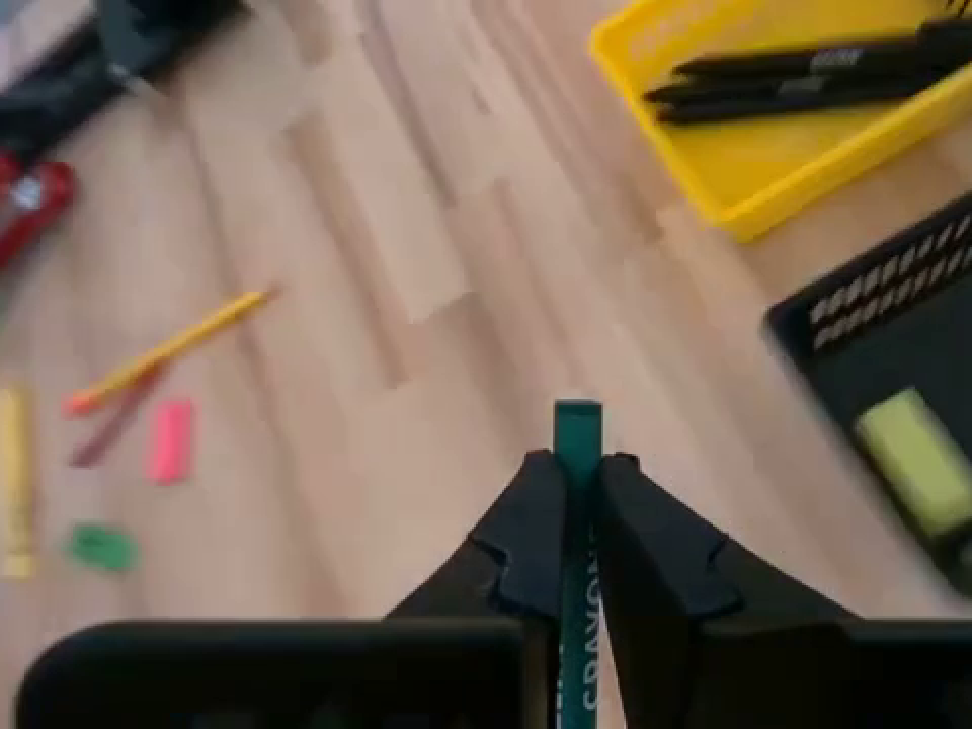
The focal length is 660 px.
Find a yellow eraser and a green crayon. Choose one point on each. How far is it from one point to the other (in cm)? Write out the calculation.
Yellow eraser: at (918, 464), depth ≈ 24.2 cm
Green crayon: at (576, 430), depth ≈ 10.1 cm
Difference across the image ≈ 14.2 cm
Depth difference = 24.2 - 10.1 = 14.1 cm
Straight-line distance = √(difference across the image² + depth difference²) = √(14.2² + 14.1²) = 20.0 cm
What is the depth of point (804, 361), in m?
0.259
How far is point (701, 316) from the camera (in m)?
0.297
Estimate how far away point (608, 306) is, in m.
0.314
